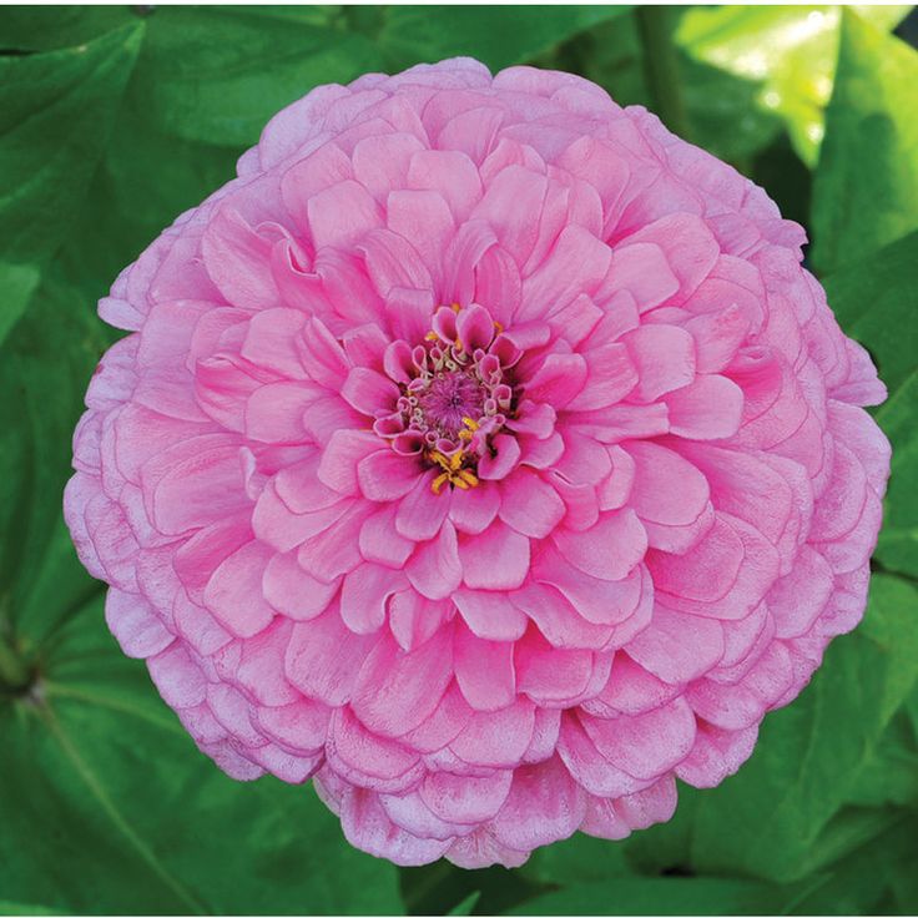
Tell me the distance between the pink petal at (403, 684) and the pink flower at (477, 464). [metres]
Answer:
Roughly 0.033 m
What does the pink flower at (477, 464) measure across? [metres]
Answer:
Roughly 0.102 m
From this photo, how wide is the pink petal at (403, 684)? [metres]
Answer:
Roughly 0.011 m
